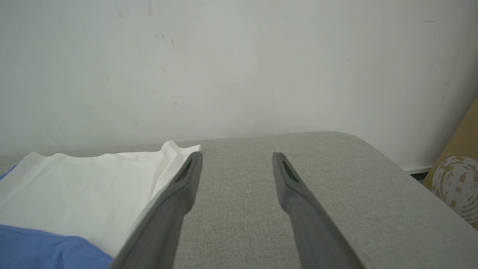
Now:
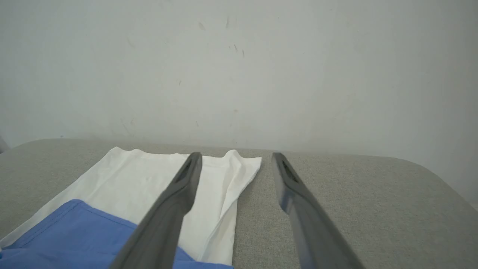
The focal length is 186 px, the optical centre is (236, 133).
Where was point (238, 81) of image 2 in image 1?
[172, 72]
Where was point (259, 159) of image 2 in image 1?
[197, 146]
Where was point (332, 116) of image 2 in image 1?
[270, 100]
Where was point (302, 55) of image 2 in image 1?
[232, 41]
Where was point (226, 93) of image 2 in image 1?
[162, 86]
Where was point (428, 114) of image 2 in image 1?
[352, 89]
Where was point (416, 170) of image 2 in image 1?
[344, 138]
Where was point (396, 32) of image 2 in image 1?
[313, 15]
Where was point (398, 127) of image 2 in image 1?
[329, 104]
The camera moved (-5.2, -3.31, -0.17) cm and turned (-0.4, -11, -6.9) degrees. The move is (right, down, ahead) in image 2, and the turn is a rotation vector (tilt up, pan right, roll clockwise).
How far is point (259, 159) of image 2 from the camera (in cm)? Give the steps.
Same point in image 1: (197, 146)
Lens distortion: small
Corrected for the turn = (197, 146) rotated by (0.4, 11, 6.9) degrees = (232, 142)
Disparity in x = 232 - 259 = -27 px
Pixels from centre = 232 - 236 = -4 px
Depth = (focal length * move right - pixels from centre * move ahead) / disparity = (186 * (-5.2) - (-4) * (-0.17)) / (-27) = (-967.2 - 0.68) / (-27) = -967.88 / (-27) = 35.8 cm
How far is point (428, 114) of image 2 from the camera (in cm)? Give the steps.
Same point in image 1: (352, 89)
Lens distortion: too large to triangulate
Estimated depth ≈ 44.0 cm
